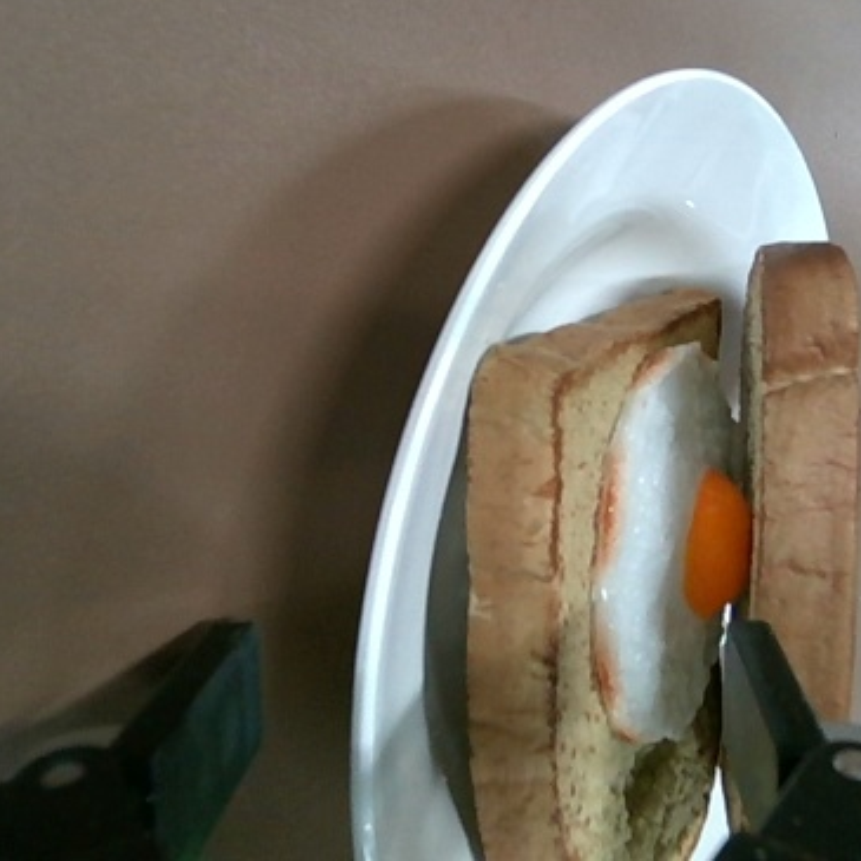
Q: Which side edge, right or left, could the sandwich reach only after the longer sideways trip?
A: left
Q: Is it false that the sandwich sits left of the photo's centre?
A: yes
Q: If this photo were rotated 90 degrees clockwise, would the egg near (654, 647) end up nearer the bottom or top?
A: bottom
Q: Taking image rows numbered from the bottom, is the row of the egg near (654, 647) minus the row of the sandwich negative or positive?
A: negative
